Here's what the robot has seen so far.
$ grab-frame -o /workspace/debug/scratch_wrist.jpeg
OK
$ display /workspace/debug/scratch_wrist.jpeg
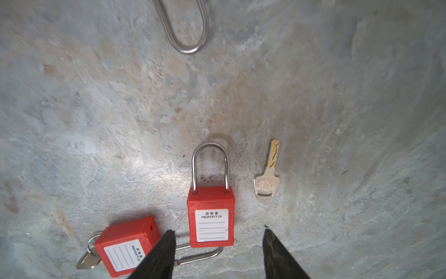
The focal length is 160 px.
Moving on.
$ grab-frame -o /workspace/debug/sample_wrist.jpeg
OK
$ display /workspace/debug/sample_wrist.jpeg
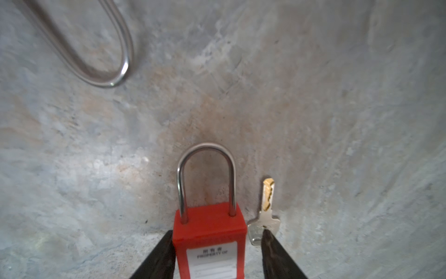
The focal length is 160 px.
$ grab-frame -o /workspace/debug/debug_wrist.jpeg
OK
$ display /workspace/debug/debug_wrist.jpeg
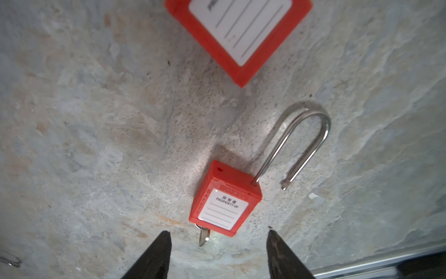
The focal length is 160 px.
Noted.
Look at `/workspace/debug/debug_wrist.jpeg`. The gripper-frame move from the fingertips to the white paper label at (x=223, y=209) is 7 millimetres right, 1 millimetre up and 21 millimetres forward.
